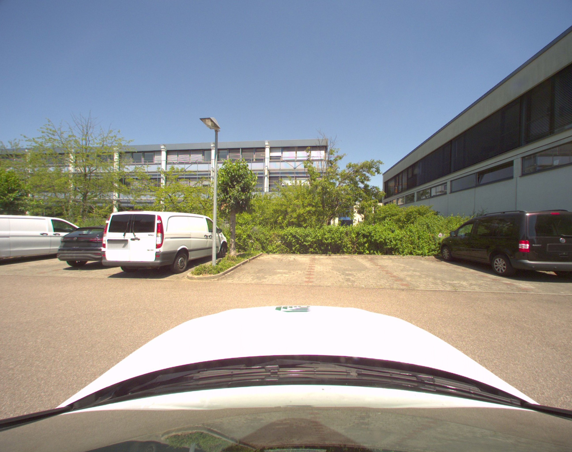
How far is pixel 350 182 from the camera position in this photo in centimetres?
1421

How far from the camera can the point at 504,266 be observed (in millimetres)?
6110

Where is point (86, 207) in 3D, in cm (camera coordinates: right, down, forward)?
(-1499, -126, 1576)

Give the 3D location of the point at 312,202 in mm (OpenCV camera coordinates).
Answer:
(1237, -1239, 11951)

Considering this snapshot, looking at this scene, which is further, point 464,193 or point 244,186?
point 464,193

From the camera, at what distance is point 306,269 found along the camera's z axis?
23.2 feet

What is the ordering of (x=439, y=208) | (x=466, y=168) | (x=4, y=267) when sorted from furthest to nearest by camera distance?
(x=439, y=208) → (x=466, y=168) → (x=4, y=267)

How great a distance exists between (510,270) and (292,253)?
7.81 metres

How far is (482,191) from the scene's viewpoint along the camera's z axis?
525 inches

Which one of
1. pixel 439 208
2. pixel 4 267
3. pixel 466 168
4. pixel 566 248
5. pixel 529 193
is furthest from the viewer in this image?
pixel 439 208

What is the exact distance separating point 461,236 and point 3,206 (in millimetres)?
19222

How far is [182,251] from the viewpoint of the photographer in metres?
7.00

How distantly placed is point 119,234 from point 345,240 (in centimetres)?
862

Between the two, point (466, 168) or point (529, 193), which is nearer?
point (529, 193)

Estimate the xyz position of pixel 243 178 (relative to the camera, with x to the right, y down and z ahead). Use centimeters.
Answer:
(-176, -174, 813)

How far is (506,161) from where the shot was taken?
11640 millimetres

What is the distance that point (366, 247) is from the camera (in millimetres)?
10256

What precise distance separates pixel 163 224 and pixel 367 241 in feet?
27.8

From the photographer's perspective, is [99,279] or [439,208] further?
[439,208]

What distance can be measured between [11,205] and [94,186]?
35.0 feet

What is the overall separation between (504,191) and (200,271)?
51.4 feet

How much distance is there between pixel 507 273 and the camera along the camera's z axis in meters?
6.01

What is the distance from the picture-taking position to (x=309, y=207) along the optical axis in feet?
37.6
